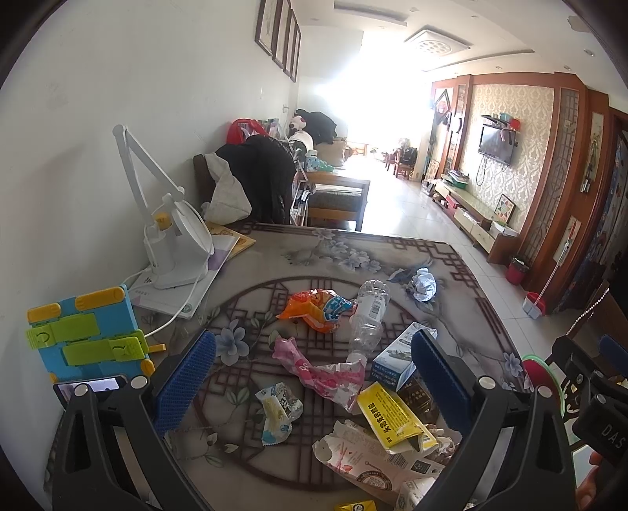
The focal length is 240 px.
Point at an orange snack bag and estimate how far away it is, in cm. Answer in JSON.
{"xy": [321, 307], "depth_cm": 39.6}
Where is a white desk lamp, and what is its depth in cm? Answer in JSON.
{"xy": [179, 258], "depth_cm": 48.9}
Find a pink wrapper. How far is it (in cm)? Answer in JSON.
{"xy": [336, 382], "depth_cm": 29.4}
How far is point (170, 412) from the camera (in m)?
0.061
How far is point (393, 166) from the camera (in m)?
4.657
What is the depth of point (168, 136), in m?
0.505
